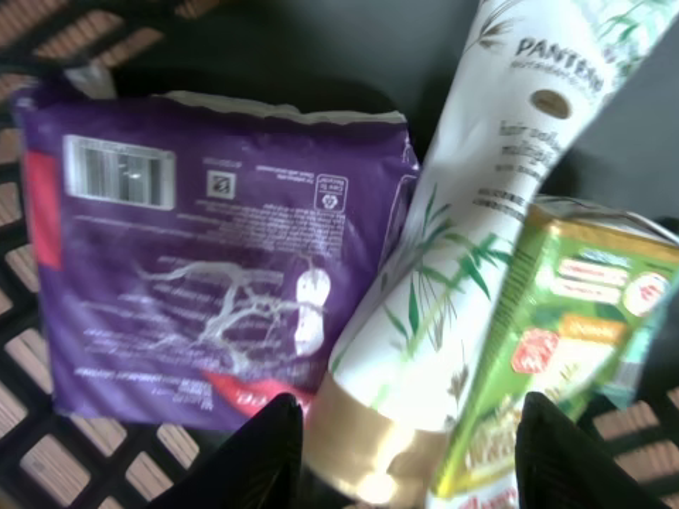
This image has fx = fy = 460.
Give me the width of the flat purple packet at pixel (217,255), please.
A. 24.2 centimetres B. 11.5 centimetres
B.
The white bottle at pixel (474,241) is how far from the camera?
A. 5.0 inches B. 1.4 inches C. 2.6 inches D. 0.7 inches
A.
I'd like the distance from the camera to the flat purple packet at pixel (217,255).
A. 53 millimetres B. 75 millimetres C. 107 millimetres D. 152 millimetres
D.
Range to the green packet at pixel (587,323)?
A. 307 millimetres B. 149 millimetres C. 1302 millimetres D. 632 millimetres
B.
